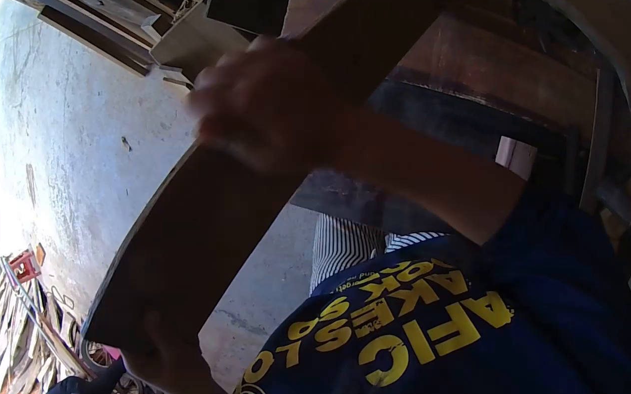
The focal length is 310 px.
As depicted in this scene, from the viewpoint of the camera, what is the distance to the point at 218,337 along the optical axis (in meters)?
1.965

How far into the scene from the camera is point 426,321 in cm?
20.7

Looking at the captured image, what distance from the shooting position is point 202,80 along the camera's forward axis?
7.55 inches

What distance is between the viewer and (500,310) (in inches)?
7.39

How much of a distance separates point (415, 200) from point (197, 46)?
2.540 feet

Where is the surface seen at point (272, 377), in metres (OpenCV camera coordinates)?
(-0.039, 0.152, 0.226)

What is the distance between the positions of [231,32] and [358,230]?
633 mm

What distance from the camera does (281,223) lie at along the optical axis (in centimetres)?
151.9

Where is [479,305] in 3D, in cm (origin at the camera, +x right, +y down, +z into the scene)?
(12.6, 8.3, 20.2)

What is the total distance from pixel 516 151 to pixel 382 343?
39.1cm

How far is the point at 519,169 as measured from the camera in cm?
41.8

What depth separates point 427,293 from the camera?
0.769ft

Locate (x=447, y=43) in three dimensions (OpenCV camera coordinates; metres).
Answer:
(0.208, -0.257, 0.422)

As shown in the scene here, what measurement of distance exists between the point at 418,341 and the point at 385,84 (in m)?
0.419

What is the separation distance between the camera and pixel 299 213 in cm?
147.1

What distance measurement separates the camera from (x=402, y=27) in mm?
332
